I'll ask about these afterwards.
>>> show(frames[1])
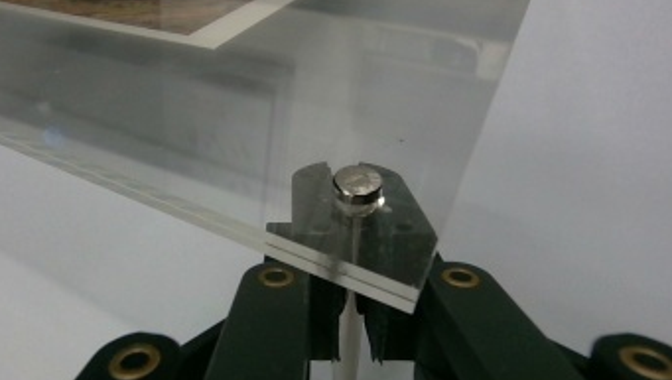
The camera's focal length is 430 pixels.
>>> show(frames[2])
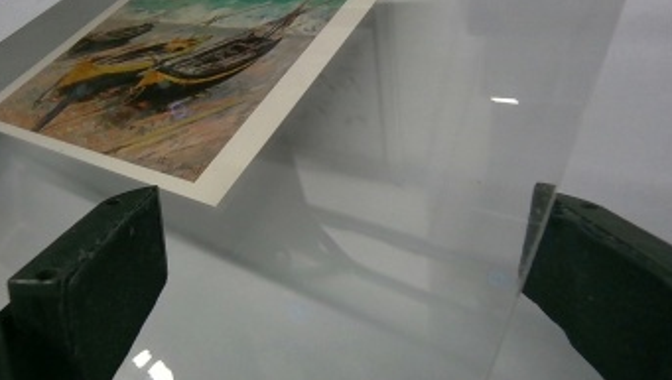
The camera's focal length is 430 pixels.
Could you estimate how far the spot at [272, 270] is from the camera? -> 15.6 cm from the camera.
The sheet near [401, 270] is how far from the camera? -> Roughly 13.8 cm from the viewpoint.
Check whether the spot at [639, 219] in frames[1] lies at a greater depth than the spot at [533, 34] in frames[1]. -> Nope
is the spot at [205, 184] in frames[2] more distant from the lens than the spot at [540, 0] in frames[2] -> Nope
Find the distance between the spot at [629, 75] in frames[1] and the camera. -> 16.9 cm from the camera.
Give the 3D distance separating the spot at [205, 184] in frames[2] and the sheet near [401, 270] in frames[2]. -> Estimated: 6.6 cm.
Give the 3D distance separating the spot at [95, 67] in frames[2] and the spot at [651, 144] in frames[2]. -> Best guess: 21.8 cm.
